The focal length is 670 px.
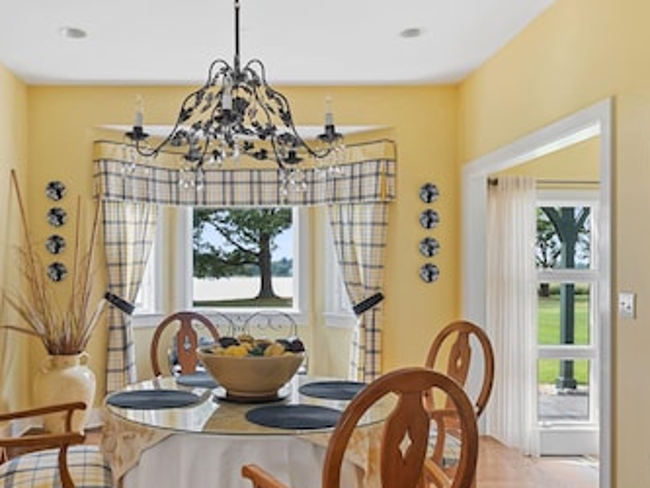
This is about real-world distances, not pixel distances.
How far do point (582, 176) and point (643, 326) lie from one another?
7.04 ft

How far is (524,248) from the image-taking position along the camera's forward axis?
16.3 feet

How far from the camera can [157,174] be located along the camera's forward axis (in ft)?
17.5

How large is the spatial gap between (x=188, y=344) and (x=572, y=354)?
2.88 metres

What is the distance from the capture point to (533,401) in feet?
16.1

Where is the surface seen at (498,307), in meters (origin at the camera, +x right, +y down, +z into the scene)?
(1.22, 0.47, 5.01)

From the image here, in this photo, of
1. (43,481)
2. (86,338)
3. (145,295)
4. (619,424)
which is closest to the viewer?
(43,481)

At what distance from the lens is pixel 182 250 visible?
5.63 m

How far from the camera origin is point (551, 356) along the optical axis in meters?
5.01

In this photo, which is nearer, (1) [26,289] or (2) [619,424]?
(2) [619,424]

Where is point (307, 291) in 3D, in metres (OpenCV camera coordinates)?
(-0.17, 0.42, 5.81)

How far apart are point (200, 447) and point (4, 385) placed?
291cm

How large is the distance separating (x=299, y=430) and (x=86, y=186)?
3.54 meters

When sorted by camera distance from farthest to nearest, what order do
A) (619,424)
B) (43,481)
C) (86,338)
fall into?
1. (86,338)
2. (619,424)
3. (43,481)

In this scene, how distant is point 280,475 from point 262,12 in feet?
8.47

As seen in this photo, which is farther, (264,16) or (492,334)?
(492,334)

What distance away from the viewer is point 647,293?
3091mm

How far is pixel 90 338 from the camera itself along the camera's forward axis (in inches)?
196

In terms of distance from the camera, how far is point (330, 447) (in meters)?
1.67

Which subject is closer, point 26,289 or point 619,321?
point 619,321

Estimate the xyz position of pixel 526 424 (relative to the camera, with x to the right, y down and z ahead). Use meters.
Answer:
(1.39, 1.28, 4.88)

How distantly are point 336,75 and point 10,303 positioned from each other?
114 inches

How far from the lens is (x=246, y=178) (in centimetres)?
557
